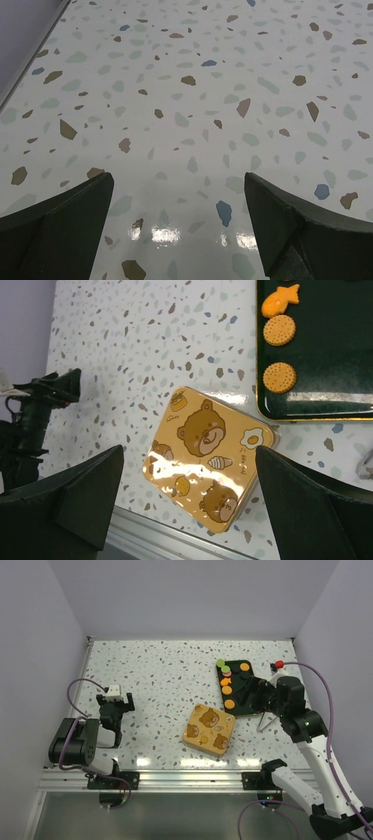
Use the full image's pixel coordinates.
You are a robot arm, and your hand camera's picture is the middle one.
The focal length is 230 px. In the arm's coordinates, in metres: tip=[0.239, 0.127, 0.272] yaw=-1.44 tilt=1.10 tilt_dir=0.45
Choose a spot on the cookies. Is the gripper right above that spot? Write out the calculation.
Cookies: pixel (279, 377)
Where the gripper would land: (274, 452)
Error right in the picture ≈ 0.017 m
Error up in the picture ≈ 0.116 m
Picture right, in the arm's axes = (cos(yaw), sin(yaw)) = (cos(-1.44), sin(-1.44)) = (0.130, -0.991)
Picture up, in the arm's axes = (-sin(yaw), cos(yaw)) = (0.991, 0.130)
Move = error right × picture right + error up × picture up = 0.017 × (0.130, -0.991) + 0.116 × (0.991, 0.130) = (0.117, -0.002) m
Target = tip + move = (0.239, 0.127) + (0.117, -0.002) = (0.356, 0.125) m
Distance to move = √(0.117² + (-0.002)²) = 0.117 m
Lined up (within 0.02 m)? 0.117 ≥ 0.02, so no
